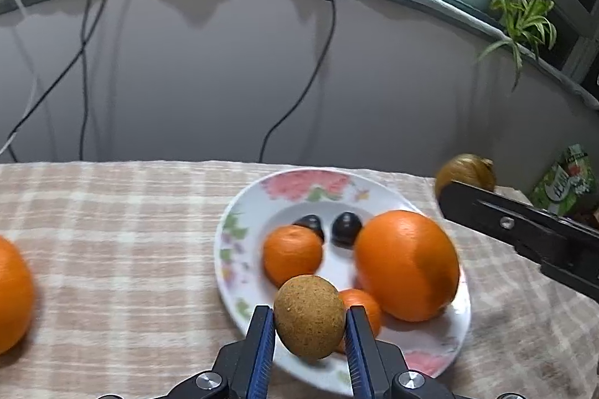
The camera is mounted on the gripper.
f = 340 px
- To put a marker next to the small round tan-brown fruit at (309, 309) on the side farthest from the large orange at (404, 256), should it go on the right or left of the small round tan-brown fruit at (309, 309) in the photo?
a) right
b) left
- b
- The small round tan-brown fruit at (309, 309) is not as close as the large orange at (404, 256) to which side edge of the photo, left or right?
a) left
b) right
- b
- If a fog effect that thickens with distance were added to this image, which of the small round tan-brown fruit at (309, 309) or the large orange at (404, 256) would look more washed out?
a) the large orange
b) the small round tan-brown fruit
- a
